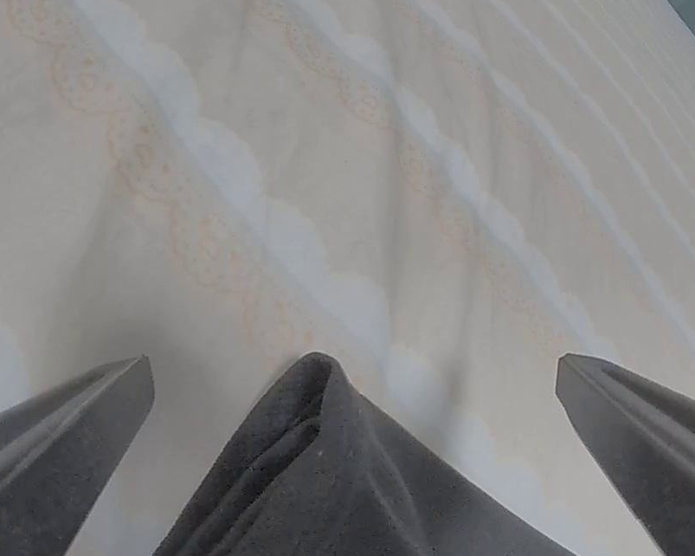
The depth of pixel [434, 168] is 16.3 cm.
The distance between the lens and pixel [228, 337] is 11.0 cm.
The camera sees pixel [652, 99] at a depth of 34.9 cm.
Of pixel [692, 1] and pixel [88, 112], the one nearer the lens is pixel [88, 112].
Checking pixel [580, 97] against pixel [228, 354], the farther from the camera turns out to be pixel [580, 97].
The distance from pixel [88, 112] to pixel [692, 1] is 159.1 cm.
